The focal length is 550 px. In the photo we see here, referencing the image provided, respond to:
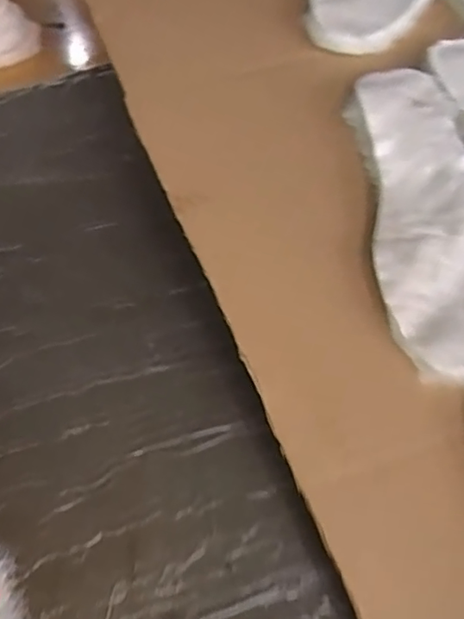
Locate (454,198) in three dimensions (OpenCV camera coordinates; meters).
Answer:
(0.156, -0.076, 0.401)

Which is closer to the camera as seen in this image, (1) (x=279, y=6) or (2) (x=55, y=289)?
(2) (x=55, y=289)

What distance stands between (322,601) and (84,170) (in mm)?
417

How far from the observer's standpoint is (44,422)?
1.135 ft

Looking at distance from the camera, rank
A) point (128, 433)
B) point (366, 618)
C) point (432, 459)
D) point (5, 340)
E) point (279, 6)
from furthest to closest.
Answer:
point (279, 6) > point (5, 340) > point (128, 433) > point (432, 459) > point (366, 618)

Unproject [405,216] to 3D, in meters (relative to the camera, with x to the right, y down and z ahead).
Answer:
(0.120, -0.063, 0.396)

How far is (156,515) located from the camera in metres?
0.309

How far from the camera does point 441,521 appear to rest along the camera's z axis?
0.290 m

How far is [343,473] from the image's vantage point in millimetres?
304

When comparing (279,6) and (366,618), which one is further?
(279,6)

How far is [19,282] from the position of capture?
43.3 cm

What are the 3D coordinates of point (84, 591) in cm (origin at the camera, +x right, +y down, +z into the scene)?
(-8.0, 15.3, 27.9)

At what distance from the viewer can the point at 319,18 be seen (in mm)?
522

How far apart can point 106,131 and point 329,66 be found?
214mm

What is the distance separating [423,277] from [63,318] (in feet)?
0.841

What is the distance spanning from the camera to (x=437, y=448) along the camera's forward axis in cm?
31.1

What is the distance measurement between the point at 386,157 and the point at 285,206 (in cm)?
8.2

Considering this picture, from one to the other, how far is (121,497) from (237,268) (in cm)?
17.6

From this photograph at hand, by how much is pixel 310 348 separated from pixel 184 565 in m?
0.152

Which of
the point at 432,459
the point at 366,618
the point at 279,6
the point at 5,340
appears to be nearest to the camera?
the point at 366,618

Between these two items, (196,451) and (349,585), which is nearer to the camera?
(349,585)

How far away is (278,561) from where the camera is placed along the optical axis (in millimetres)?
292

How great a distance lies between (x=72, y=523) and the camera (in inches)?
11.97
